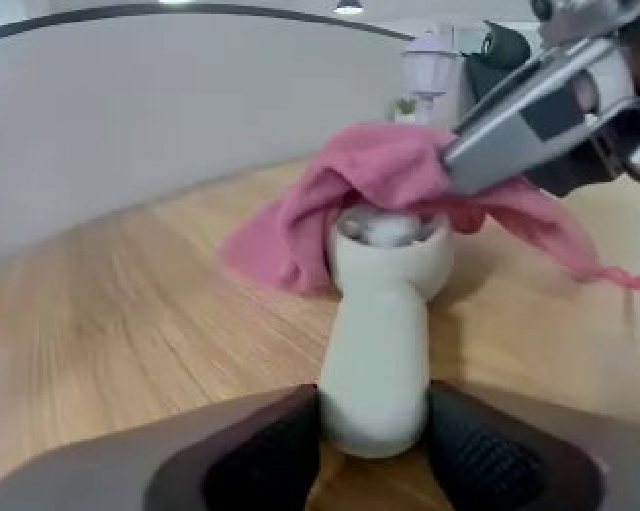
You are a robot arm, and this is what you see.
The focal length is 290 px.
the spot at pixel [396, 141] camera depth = 14.3 centimeters
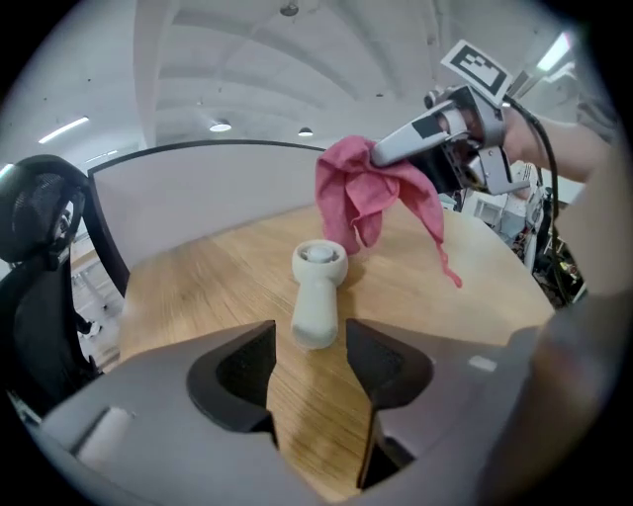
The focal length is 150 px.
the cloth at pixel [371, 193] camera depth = 16.7 centimeters
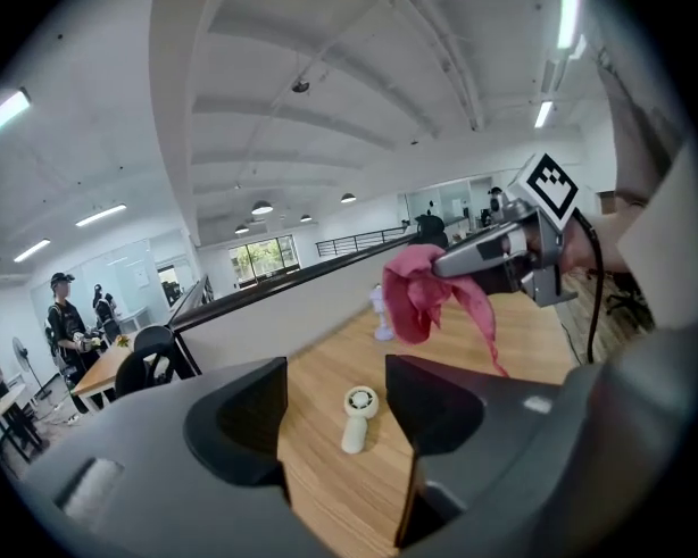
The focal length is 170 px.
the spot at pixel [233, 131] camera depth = 228.7 centimeters
